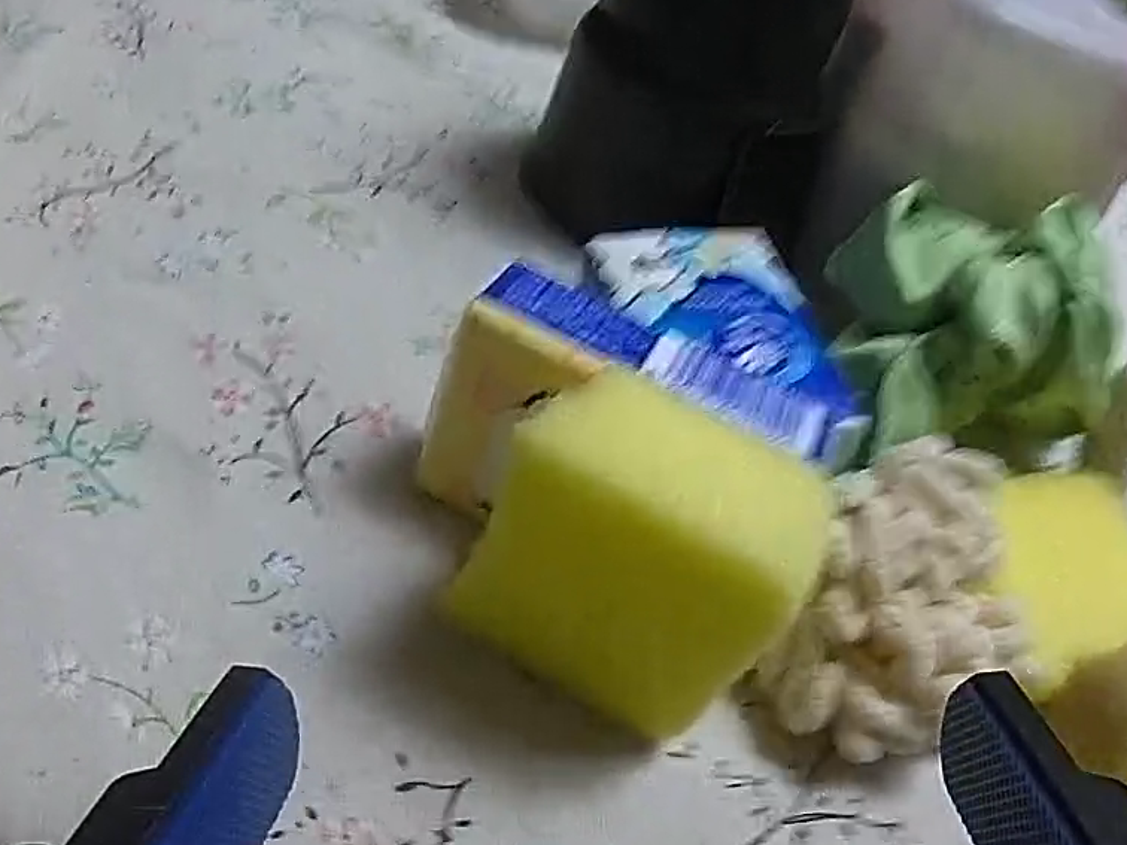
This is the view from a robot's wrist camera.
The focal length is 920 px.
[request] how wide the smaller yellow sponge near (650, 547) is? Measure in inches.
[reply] Something like 2.0 inches.
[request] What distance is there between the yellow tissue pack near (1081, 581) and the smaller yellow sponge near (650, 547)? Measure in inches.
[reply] I get 5.3 inches.
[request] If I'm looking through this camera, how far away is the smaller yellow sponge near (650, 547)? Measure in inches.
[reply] Maybe 5.6 inches.
